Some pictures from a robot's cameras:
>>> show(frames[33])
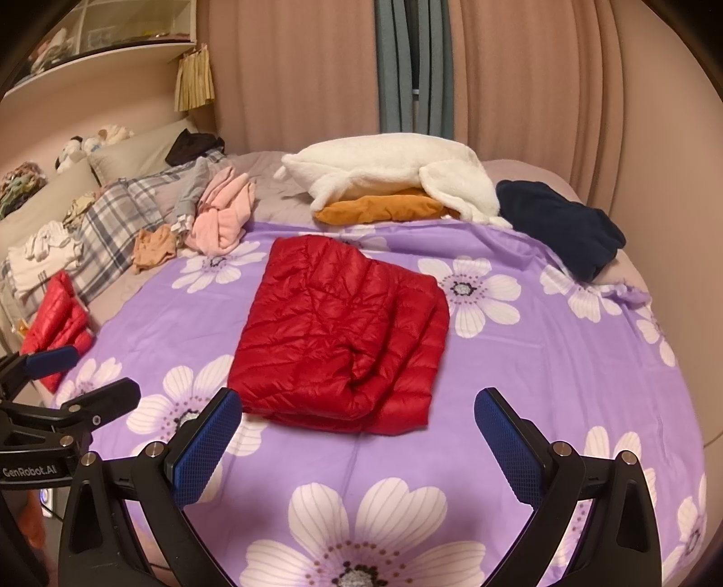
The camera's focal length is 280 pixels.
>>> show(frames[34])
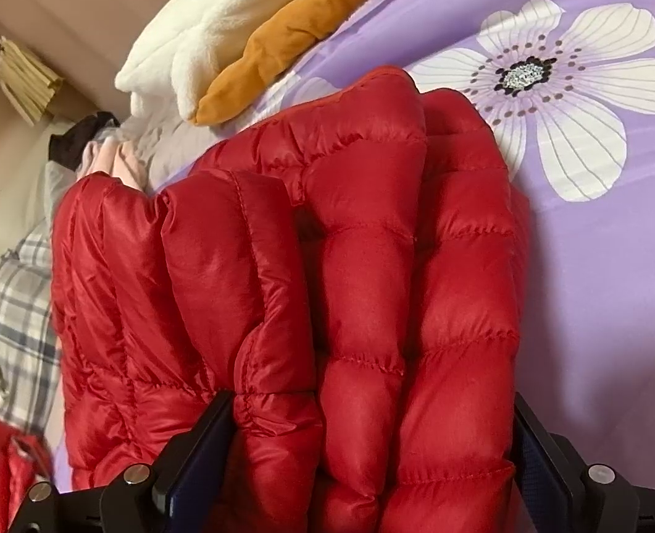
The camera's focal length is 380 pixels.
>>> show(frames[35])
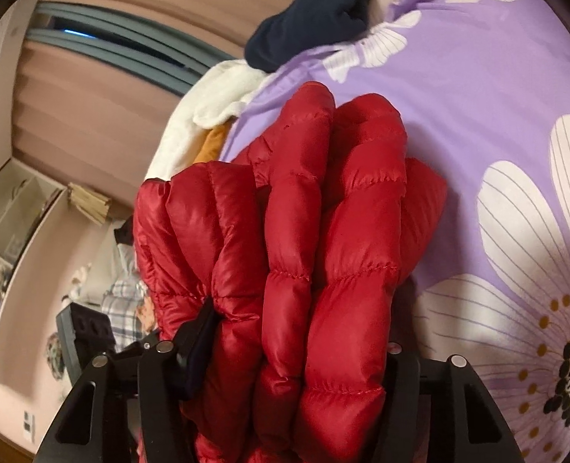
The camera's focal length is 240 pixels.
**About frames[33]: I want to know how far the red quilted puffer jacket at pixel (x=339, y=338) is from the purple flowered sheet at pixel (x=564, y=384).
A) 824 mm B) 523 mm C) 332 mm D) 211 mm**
C) 332 mm

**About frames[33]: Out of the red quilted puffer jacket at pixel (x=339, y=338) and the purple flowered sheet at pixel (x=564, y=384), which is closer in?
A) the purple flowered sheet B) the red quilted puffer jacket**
B) the red quilted puffer jacket

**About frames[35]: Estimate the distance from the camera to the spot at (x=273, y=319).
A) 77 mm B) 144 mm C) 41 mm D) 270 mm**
A) 77 mm

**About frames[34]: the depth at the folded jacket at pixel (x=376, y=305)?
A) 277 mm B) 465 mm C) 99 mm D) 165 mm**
C) 99 mm

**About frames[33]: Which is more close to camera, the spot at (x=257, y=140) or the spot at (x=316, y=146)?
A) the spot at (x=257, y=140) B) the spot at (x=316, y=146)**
B) the spot at (x=316, y=146)

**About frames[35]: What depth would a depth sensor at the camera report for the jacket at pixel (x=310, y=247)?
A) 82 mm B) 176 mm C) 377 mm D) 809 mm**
A) 82 mm

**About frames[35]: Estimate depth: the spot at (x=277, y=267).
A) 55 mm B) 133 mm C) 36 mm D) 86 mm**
D) 86 mm

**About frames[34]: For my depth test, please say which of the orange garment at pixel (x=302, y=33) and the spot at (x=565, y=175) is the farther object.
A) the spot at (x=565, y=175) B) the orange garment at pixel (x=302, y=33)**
B) the orange garment at pixel (x=302, y=33)

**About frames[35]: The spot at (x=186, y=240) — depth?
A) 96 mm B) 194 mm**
A) 96 mm

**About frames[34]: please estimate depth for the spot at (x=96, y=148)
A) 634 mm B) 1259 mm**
A) 634 mm

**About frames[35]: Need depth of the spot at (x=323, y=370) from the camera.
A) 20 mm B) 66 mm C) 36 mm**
B) 66 mm

